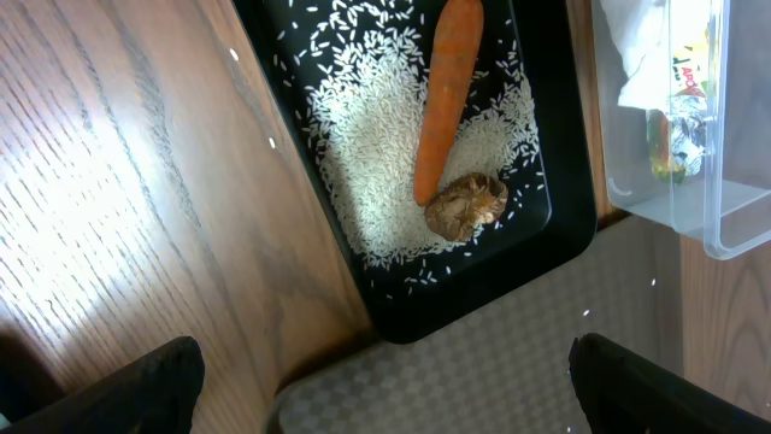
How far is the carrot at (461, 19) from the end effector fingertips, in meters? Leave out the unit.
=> 0.212
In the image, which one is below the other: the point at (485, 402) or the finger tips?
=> The point at (485, 402).
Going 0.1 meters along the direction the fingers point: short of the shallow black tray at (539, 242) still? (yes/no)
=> Yes.
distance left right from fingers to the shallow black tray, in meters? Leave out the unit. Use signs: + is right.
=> +0.126
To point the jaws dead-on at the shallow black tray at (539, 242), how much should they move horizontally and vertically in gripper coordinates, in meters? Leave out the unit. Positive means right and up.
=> +0.126, -0.090
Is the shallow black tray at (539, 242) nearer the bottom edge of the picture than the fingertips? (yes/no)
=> No.
